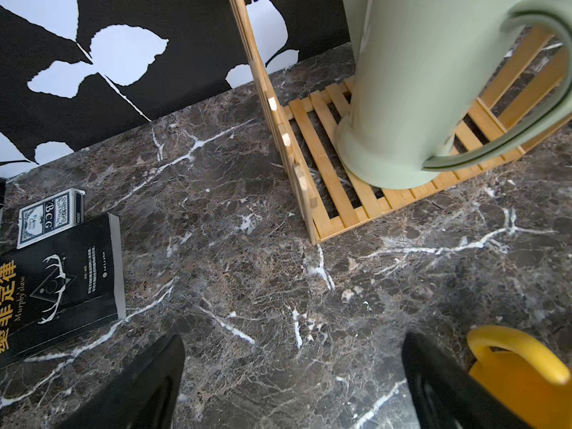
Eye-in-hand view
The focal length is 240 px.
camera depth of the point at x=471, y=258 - 28.4 cm
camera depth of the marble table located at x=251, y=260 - 32.6 cm
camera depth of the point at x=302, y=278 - 30.8 cm
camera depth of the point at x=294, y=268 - 31.3 cm
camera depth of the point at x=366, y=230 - 31.4 cm
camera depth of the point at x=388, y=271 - 29.4 cm
